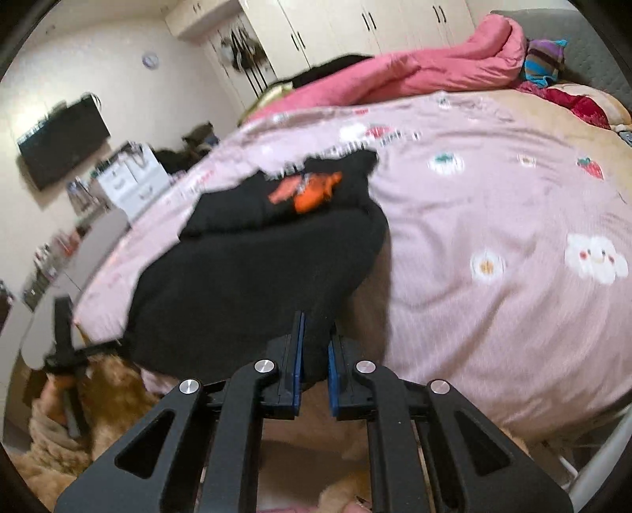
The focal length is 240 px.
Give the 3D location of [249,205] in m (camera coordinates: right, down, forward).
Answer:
(-0.115, -0.096, 0.414)

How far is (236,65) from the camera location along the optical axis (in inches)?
95.80

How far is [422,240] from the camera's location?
0.706ft

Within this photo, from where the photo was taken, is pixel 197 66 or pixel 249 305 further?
pixel 197 66

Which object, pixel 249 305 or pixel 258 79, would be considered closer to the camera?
pixel 249 305

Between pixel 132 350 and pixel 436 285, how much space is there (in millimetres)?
406

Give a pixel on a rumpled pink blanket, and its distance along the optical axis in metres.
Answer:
(427, 66), 0.741 metres

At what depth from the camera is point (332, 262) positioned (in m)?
0.227

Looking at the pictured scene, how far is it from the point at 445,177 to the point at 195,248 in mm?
406

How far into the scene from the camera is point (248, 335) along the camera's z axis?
220mm

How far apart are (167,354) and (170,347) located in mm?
11

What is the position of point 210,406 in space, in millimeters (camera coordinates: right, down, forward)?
(-33, 47, 62)

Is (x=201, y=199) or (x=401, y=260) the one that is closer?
(x=401, y=260)

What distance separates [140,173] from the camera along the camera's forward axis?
4.556ft

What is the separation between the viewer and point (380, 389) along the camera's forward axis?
65 mm

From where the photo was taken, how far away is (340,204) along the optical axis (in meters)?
0.325

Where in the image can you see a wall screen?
[63,145]

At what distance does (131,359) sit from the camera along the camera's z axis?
0.864 ft

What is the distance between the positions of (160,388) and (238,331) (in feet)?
0.531
